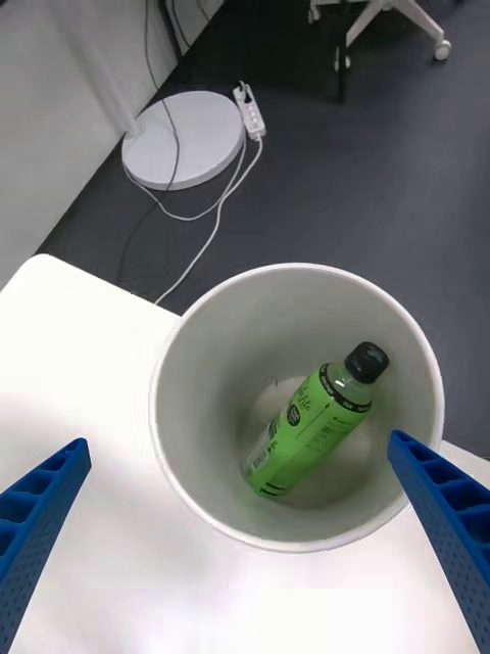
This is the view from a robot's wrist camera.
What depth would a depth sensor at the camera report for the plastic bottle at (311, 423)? 0.362 metres
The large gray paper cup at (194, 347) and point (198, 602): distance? 0.302 metres
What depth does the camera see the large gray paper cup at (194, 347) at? 0.348 metres
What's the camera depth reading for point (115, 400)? 0.560 metres
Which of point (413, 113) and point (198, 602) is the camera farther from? point (413, 113)
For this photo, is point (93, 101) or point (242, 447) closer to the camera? point (242, 447)
